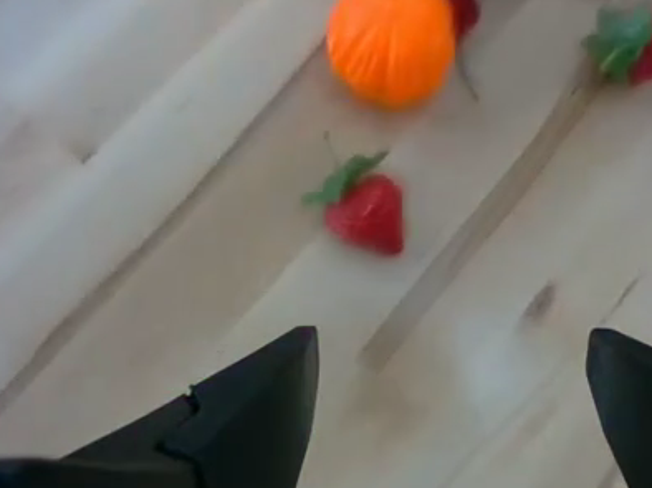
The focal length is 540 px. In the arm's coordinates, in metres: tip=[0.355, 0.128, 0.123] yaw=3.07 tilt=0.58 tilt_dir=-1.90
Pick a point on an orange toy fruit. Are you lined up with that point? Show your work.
Orange toy fruit: at (389, 37)
Going straight down, the gripper lands at: (387, 360)
Offset right in the picture ≈ -0.005 m
Offset up in the picture ≈ 0.117 m
Picture right, in the arm's axes = (cos(yaw), sin(yaw)) = (cos(3.07), sin(3.07)) = (-0.997, 0.072)
Picture up, in the arm's axes = (-sin(yaw), cos(yaw)) = (-0.072, -0.997)
Move = offset right × picture right + offset up × picture up = -0.005 × (-0.997, 0.072) + 0.117 × (-0.072, -0.997) = (-0.003, -0.117) m
Goal = tip + move = (0.355, 0.128) + (-0.003, -0.117) = (0.352, 0.011) m
Length of the move = √((-0.003)² + (-0.117)²) = 0.117 m
Lined up (within 0.02 m)? 0.117 ≥ 0.02, so no
